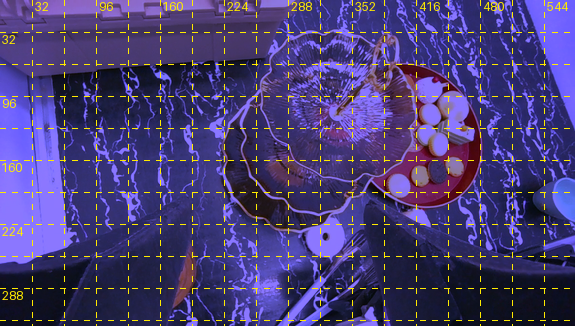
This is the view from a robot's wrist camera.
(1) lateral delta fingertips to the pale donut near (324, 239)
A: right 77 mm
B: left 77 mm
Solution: A
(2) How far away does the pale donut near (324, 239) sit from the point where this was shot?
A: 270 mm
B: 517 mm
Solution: B
